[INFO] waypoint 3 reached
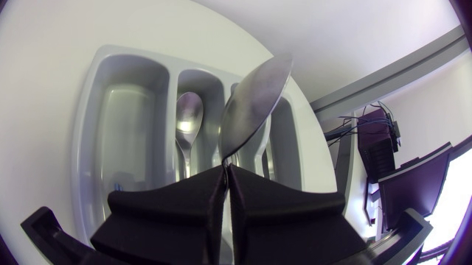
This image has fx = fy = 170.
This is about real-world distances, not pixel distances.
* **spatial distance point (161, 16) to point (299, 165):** 0.35 metres
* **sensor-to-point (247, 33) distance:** 0.38 metres
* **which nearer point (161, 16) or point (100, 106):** point (100, 106)
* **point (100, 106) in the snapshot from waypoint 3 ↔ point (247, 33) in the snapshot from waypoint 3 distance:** 0.37 metres
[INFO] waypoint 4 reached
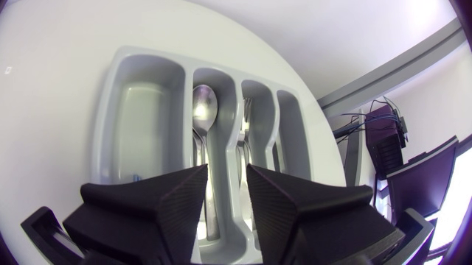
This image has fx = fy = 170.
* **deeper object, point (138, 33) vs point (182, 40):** point (182, 40)
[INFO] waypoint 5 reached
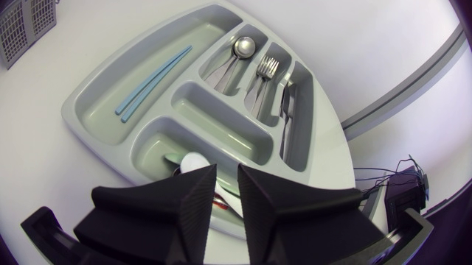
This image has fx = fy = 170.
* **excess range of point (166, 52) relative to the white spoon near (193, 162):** 0.08 metres
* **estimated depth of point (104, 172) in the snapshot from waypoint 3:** 0.14 metres
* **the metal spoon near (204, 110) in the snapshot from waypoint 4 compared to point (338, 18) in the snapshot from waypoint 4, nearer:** the metal spoon near (204, 110) in the snapshot from waypoint 4
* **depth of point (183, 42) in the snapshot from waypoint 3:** 0.25 metres
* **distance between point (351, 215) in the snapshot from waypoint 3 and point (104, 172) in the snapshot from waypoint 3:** 0.75 metres
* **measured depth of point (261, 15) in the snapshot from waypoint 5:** 0.51 metres
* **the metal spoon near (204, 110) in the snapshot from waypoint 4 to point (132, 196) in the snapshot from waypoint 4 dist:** 0.17 metres
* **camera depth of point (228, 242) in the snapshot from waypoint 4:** 0.16 metres
